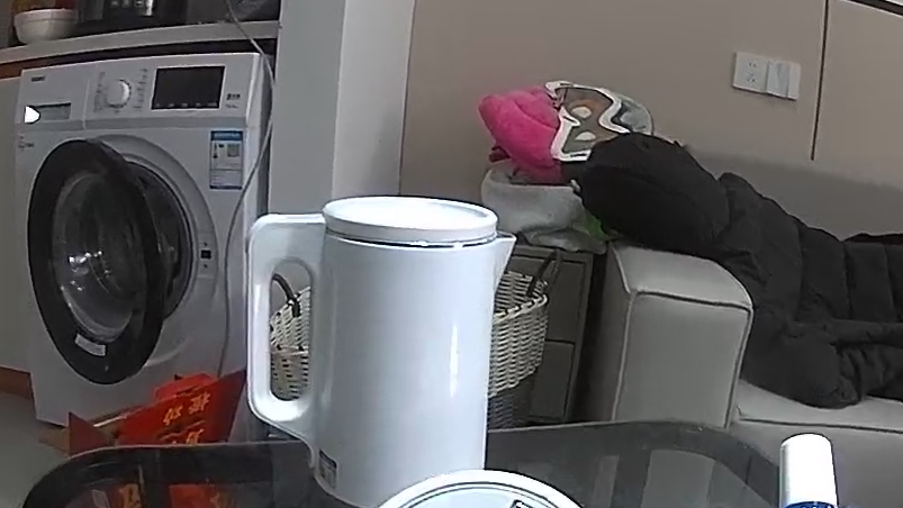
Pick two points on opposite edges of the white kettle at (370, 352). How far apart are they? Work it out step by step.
True span ≈ 18.4 cm
Edge pixels: (249, 352), (489, 352)
Apparent span = 489 - 249 = 240 px
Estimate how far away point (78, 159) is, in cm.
110.2
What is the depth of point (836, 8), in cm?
142.2
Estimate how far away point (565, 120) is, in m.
1.40
